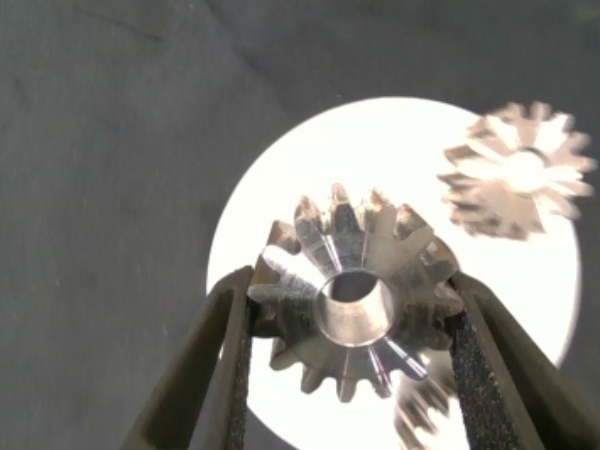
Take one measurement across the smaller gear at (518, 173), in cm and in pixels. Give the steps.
True size: about 3.9 cm
Edge pixels: (494, 112), (541, 230)
Size in the image = sqrt((541 - 494)^2 + (230 - 112)^2) = 127 px
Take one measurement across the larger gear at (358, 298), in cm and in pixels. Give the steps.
True size: about 4.0 cm
Edge pixels: (261, 260), (445, 333)
Size in the image = sqrt((445 - 261)^2 + (333 - 260)^2) = 198 px
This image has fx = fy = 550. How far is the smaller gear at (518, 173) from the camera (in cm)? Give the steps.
Depth = focal length * true size / size in the image = 550 * 3.9 / 127 = 16.9 cm
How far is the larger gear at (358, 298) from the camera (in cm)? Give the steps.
Depth = focal length * true size / size in the image = 550 * 4.0 / 198 = 11.1 cm
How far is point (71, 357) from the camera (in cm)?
20.2
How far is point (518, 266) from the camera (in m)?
0.204
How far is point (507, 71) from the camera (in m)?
0.199
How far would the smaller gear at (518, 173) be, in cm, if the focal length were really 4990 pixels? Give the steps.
Depth = focal length * true size / size in the image = 4990 * 3.9 / 127 = 153.2 cm
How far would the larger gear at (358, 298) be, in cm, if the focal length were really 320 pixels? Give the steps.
Depth = focal length * true size / size in the image = 320 * 4.0 / 198 = 6.5 cm
